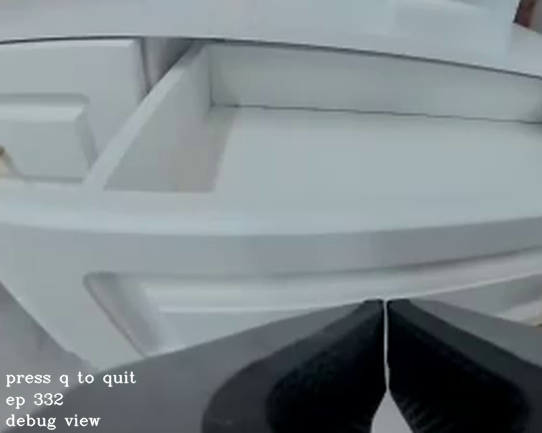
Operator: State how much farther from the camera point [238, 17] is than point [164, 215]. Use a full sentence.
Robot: How much farther point [238, 17] is than point [164, 215] from the camera: 0.11 m.
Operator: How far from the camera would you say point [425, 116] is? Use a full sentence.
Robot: Along the camera's viewing axis, point [425, 116] is 0.38 m out.
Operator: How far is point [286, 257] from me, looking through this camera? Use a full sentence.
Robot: The range from the camera to point [286, 257] is 0.15 m.
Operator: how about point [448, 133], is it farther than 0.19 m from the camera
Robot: Yes.
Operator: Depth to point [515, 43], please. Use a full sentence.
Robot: Point [515, 43] sits 0.28 m from the camera.
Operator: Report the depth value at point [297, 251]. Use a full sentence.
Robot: The distance between the lens and point [297, 251] is 0.14 m.
